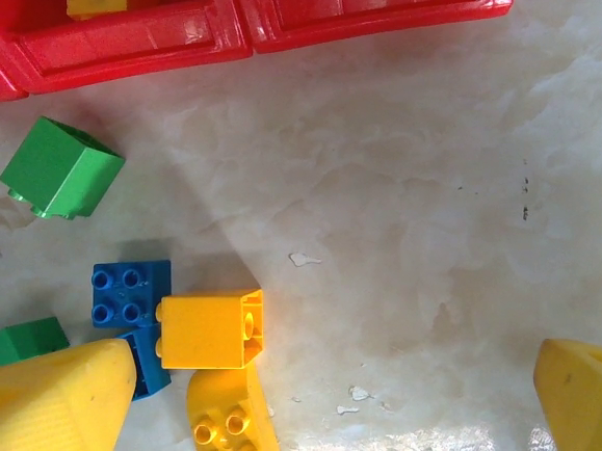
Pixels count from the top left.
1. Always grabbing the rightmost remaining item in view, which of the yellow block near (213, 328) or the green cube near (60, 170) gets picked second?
the green cube
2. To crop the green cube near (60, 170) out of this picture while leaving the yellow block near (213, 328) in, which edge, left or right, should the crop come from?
left
